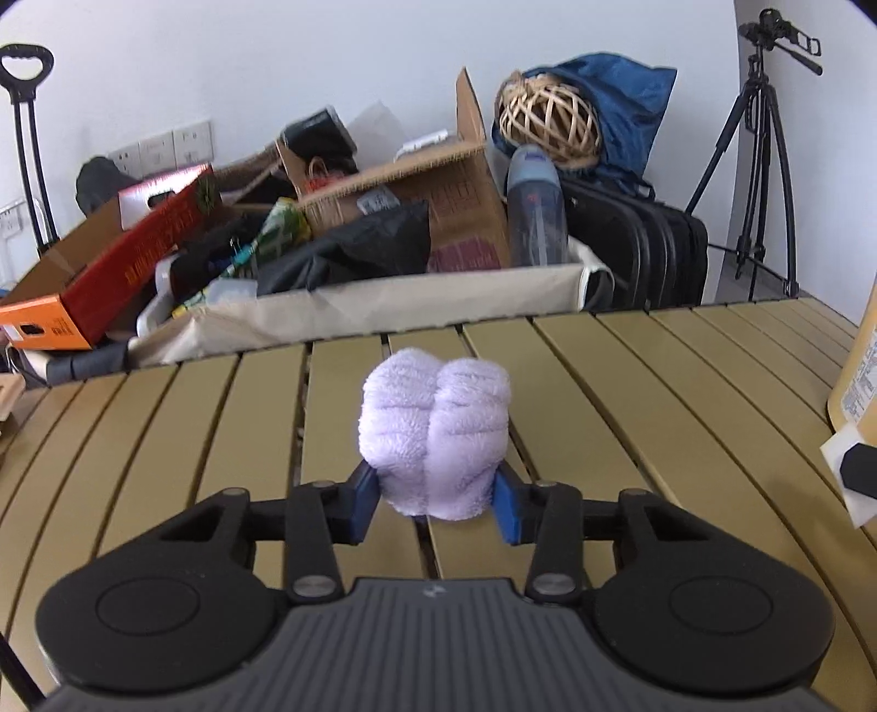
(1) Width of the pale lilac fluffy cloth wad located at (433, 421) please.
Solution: 0.052 metres
